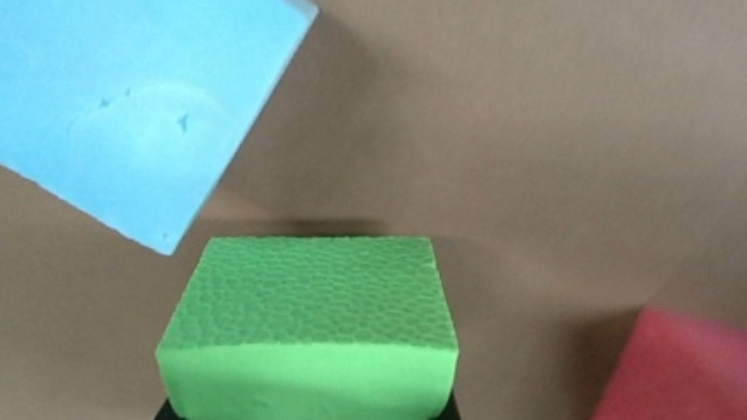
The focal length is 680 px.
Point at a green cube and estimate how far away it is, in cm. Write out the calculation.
Pixel: (308, 351)
Opposite edges: (179, 413), (436, 413)
Size in pixels = 436 − 179 = 257 px
Actual size ≈ 5.3 cm
Depth = focal length × actual size ÷ size in pixels = 680 × 5.3 ÷ 257 = 14.0 cm
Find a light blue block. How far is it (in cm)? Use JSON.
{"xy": [115, 61], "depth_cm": 13.4}
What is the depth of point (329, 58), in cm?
19.2
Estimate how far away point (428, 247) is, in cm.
17.7
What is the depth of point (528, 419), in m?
0.226
